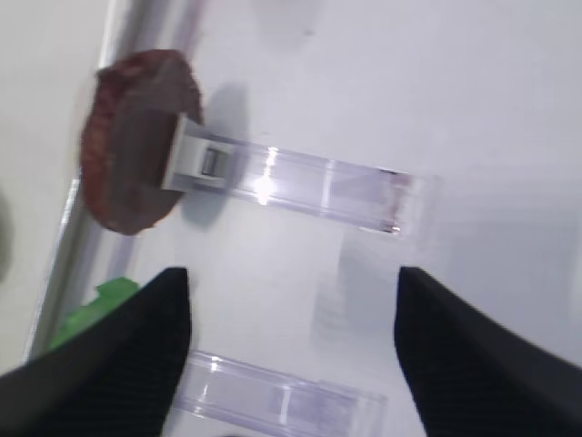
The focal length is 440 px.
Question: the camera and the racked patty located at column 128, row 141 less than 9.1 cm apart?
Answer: no

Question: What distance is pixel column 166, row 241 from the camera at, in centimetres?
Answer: ~26.9 cm

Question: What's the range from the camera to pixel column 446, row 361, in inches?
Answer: ~3.5 in

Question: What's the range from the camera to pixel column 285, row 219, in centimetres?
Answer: ~25.8 cm

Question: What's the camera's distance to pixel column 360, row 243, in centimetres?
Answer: ~25.1 cm

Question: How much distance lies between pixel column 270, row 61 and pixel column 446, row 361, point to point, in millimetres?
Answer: ~216 mm

